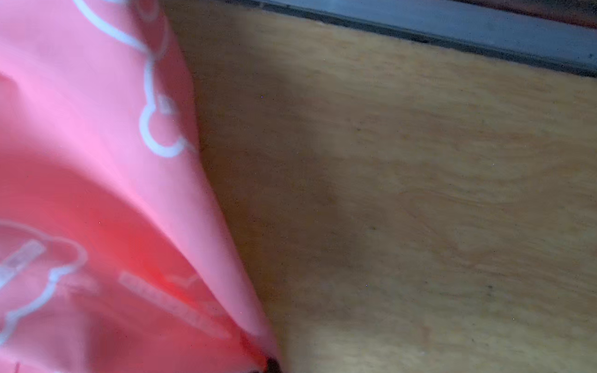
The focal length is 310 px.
Q: What distance is point (536, 181) from the camera at? No need to be exact.
A: approx. 155 mm
Q: At what distance from the camera does point (411, 273) appear? No need to be exact.
A: approx. 138 mm
Q: Looking at this photo, what's the depth of point (595, 103)? No need to be exact.
A: approx. 166 mm
Q: What is the depth value of point (515, 267)? No need to be exact.
A: approx. 146 mm
